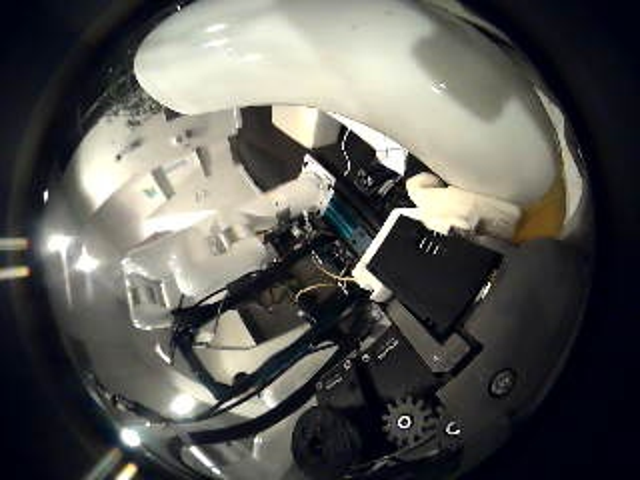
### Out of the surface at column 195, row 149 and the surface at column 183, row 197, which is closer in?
The surface at column 195, row 149

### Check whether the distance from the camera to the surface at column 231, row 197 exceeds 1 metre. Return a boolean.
True

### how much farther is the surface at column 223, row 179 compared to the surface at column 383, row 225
Approx. 2.83 metres

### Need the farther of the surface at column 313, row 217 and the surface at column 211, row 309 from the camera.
The surface at column 313, row 217

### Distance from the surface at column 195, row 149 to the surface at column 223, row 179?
Approx. 1.03 metres

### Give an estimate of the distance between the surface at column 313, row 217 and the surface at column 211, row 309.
Approx. 0.41 metres

